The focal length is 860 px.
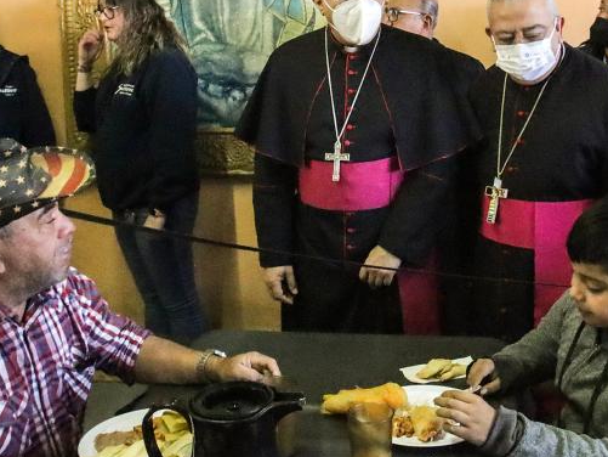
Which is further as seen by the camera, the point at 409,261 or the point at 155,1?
the point at 155,1

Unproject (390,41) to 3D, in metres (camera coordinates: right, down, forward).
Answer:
(0.25, -0.54, 2.51)

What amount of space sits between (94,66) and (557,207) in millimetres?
2084

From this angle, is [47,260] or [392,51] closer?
[47,260]

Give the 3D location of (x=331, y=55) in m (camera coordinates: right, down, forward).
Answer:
(0.08, -0.51, 2.54)

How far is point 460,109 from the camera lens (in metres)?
2.44

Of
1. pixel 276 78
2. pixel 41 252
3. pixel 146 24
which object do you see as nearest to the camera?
pixel 41 252

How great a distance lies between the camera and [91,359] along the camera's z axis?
5.50 ft

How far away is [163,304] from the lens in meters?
3.35

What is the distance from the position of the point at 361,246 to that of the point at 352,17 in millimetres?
640

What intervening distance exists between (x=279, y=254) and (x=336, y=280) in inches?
7.2

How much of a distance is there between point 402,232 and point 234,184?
1.27 m

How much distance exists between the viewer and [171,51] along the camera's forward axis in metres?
3.04

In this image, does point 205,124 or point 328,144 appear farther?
point 205,124

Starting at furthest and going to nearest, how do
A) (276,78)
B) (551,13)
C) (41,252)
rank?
(276,78), (551,13), (41,252)

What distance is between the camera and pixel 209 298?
365 cm

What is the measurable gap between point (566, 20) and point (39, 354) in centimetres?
236

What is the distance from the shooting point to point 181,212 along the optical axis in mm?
3211

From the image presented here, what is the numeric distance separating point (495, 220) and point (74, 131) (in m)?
2.05

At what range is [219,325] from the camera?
12.0 feet

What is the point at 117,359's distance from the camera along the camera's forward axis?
5.60 feet

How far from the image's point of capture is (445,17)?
321cm

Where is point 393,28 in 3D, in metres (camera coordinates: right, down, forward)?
(0.26, -0.59, 2.54)
